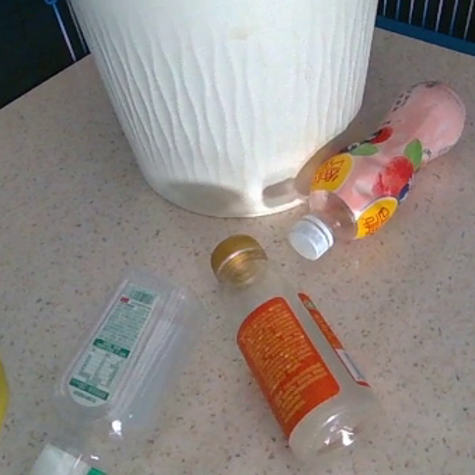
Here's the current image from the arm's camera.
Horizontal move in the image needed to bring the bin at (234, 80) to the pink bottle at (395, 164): right.
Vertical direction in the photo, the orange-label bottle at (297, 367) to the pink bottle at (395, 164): up.
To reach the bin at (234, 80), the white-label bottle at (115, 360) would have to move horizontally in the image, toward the right.
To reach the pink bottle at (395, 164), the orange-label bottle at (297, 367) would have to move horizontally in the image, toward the right.
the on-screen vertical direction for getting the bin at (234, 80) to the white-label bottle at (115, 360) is down
